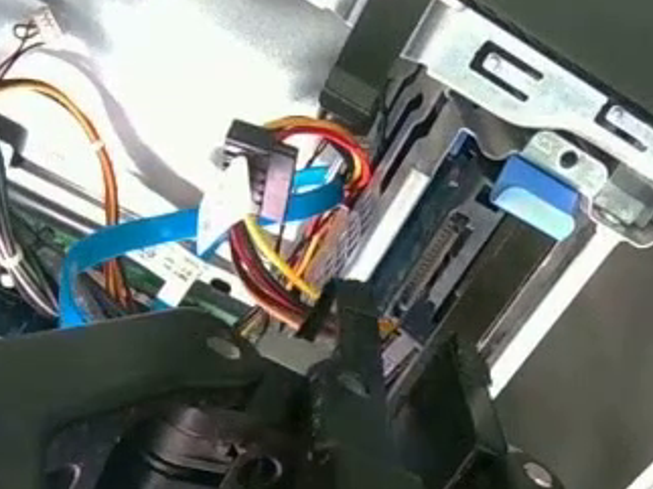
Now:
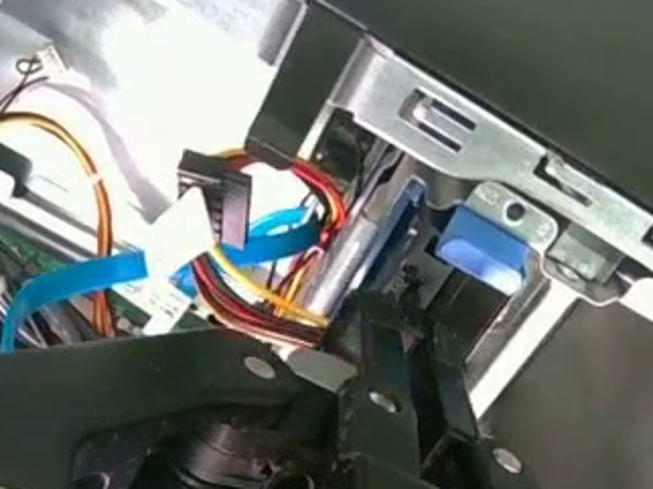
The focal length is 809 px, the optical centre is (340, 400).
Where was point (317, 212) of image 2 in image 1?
[341, 171]
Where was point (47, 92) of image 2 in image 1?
[44, 57]
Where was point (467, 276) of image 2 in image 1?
[519, 223]
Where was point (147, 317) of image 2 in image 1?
[160, 283]
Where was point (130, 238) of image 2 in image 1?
[132, 205]
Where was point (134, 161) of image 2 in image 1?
[134, 127]
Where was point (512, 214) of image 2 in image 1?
[565, 161]
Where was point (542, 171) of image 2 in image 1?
[602, 118]
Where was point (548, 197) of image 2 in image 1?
[607, 144]
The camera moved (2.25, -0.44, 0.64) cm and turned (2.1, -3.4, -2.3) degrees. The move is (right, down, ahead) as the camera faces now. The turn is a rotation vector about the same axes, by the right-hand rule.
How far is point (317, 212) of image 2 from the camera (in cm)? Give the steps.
Match in image 1: (341, 171)
Lens distortion: small
With the camera's turn undone = (341, 171) rotated by (-2.1, 3.4, 2.3) degrees = (397, 203)
Disparity in x = 397 - 317 = 80 px
Pixels from centre = 397 - 340 = 57 px
Depth = (focal length · move right - pixels from centre · move ahead) / disparity = (809 · 2.25 - 57 · 0.64) / 80 = (1820.25 - 36.48) / 80 = 1783.77 / 80 = 22.3 cm
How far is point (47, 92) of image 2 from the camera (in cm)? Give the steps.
Match in image 1: (44, 57)
Lens distortion: small
With the camera's turn undone = (44, 57) rotated by (-2.1, 3.4, 2.3) degrees = (114, 87)
Disparity in x = 114 - 47 = 67 px
Pixels from centre = 114 - 340 = -226 px
Depth = (focal length · move right - pixels from centre · move ahead) / disparity = (809 · 2.25 - (-226) · 0.64) / 67 = (1820.25 - (-144.64)) / 67 = 1964.89 / 67 = 29.3 cm
